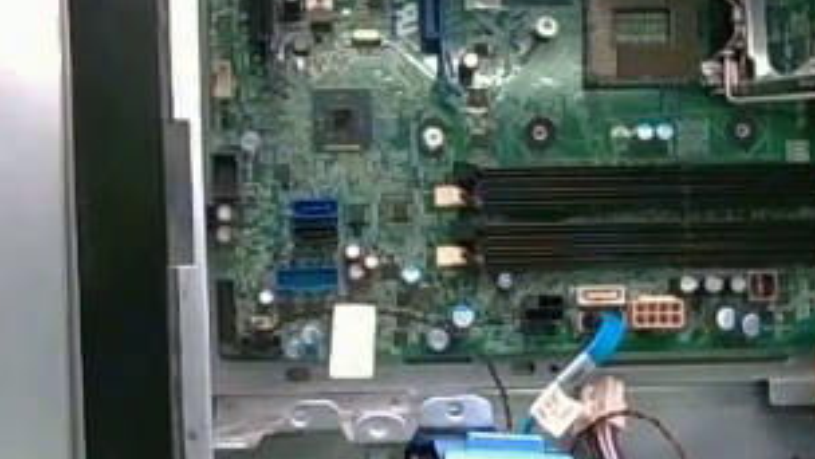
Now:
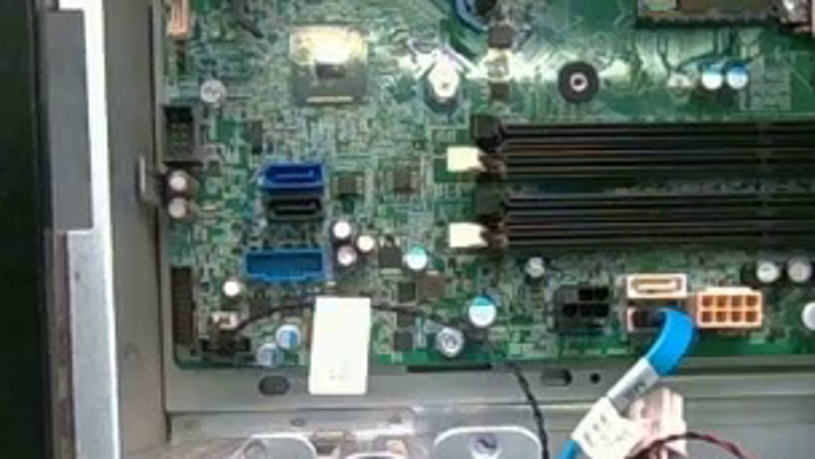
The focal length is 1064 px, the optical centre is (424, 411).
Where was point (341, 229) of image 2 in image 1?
[352, 250]
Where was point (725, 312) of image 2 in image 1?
[655, 316]
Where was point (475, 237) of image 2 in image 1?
[457, 257]
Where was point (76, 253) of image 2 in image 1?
[183, 282]
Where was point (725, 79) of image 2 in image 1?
[655, 131]
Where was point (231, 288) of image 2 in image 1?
[265, 297]
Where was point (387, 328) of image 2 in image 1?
[388, 329]
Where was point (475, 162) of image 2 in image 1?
[457, 198]
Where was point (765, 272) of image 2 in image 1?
[686, 284]
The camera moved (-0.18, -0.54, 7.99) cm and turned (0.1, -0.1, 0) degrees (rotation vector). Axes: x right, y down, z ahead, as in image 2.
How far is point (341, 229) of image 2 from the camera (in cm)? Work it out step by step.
In image 1: (352, 250)
Lens distortion: small
Corrected for the turn = (352, 250) rotated by (-0.1, 0.1, 0) degrees = (354, 252)
Parallax in y = 252 − 229 = 23 px
Pixels from centre = 252 − 411 = -159 px
Depth = (focal length × move down − pixels from centre × move ahead) ÷ parallax = (1064 × (-0.54) − (-159) × 7.99) ÷ 23 = (-574.56 − (-1270.41)) ÷ 23 = 695.85 ÷ 23 = 30.3 cm
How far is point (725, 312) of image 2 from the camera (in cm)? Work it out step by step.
In image 1: (655, 316)
Lens distortion: small
Corrected for the turn = (655, 316) rotated by (-0.1, 0.1, 0) degrees = (657, 318)
Parallax in x = 657 − 725 = -68 px
Pixels from centre = 657 − 424 = 233 px
Depth = (focal length × move right − pixels from centre × move ahead) ÷ parallax = (1064 × (-0.18) − 233 × 7.99) ÷ (-68) = (-191.52 − 1861.67) ÷ (-68) = -2053.19 ÷ (-68) = 30.2 cm
